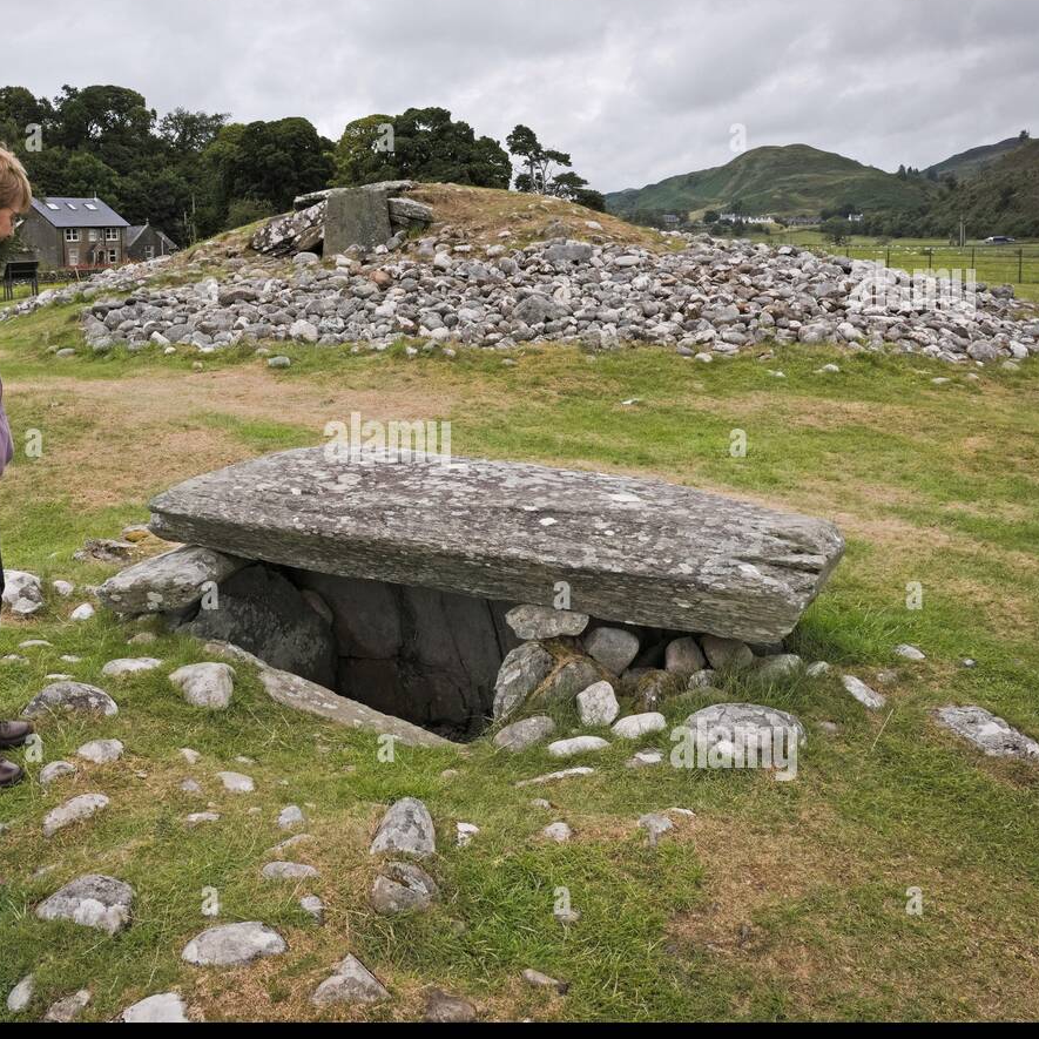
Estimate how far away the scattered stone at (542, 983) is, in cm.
349.8
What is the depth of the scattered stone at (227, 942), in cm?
360.9
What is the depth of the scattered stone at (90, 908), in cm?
387.5
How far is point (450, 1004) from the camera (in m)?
3.32
